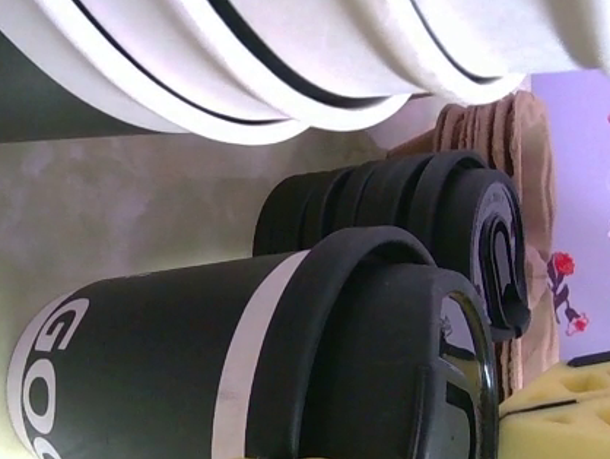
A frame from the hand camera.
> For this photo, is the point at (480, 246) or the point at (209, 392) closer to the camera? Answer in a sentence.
The point at (209, 392) is in front.
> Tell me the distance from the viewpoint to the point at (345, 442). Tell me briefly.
Estimated at 9.5 centimetres.
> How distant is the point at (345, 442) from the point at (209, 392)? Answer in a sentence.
I get 2.7 centimetres.
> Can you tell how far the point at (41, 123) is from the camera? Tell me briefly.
10.2 centimetres or so.
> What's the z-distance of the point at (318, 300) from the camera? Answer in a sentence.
Its depth is about 10.2 centimetres.
